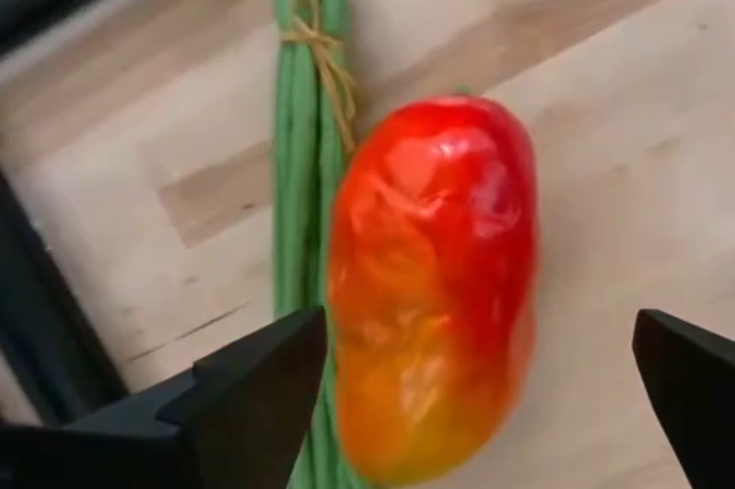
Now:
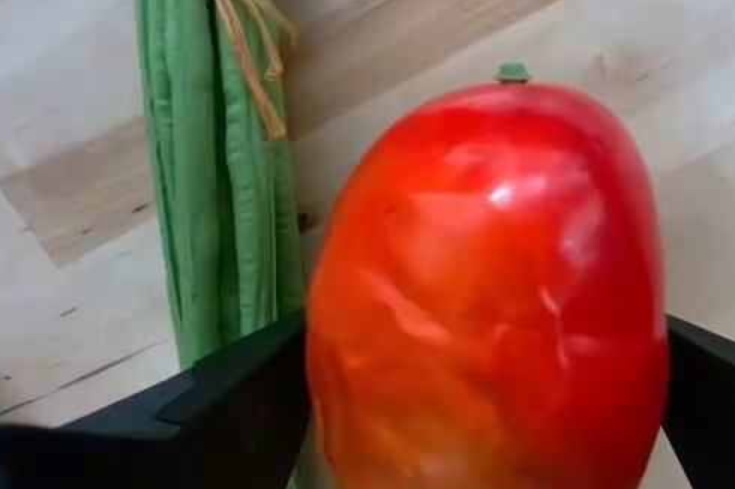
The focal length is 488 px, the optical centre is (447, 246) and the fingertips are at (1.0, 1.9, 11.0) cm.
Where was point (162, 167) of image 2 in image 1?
[280, 169]
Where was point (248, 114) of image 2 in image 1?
[335, 137]
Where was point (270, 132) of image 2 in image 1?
[346, 148]
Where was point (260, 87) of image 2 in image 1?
[342, 121]
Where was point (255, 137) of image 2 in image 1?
[338, 151]
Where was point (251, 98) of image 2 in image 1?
[337, 128]
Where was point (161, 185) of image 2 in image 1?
[277, 181]
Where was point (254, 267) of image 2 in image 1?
[330, 234]
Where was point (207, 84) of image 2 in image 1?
[313, 120]
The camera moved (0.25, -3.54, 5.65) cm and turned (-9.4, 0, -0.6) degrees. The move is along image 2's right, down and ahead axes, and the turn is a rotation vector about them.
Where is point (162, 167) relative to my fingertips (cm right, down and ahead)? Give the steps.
In image 1: (280, 169)
Lens distortion: small
With the camera's turn undone = (280, 169) rotated by (9.4, 0, 0.6) degrees = (274, 82)
Shift in x = 274 - 162 = 112 px
Pixels from centre = 274 - 447 = -173 px
Depth = (focal length × move right - pixels from centre × move ahead) / shift = (488 × 0.25 - (-173) × 5.65) / 112 = (122 - (-977.45)) / 112 = 1099.45 / 112 = 9.8 cm
Right of the camera = (x - centre x) × depth / focal length = (162 - 447) × 9.8 / 488 = -5.7 cm
Down from the camera = (y - centre y) × depth / focal length = (167 - 246) × 9.8 / 488 = -1.6 cm
From the fingertips = (right, down, depth) - fingertips = (-5.7, -1.6, 9.8) - (1.0, 1.9, 11.0) = (-6.7, -3.5, -1.2) cm
Between the fingers? no
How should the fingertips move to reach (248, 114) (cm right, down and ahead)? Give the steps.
In image 1: (335, 137)
Lens distortion: small
With the camera's turn undone = (335, 137) rotated by (9.4, 0, 0.6) degrees = (331, 48)
Shift in x = 331 - 248 = 83 px
Pixels from centre = 331 - 447 = -116 px
Depth = (focal length × move right - pixels from centre × move ahead) / shift = (488 × 0.25 - (-116) × 5.65) / 83 = (122 - (-655.4)) / 83 = 777.4 / 83 = 9.4 cm
Right of the camera = (x - centre x) × depth / focal length = (248 - 447) × 9.4 / 488 = -3.8 cm
Down from the camera = (y - centre y) × depth / focal length = (114 - 246) × 9.4 / 488 = -2.5 cm
From the fingertips = (right, down, depth) - fingertips = (-3.8, -2.5, 9.4) - (1.0, 1.9, 11.0) = (-4.8, -4.4, -1.6) cm
Between the fingers? no
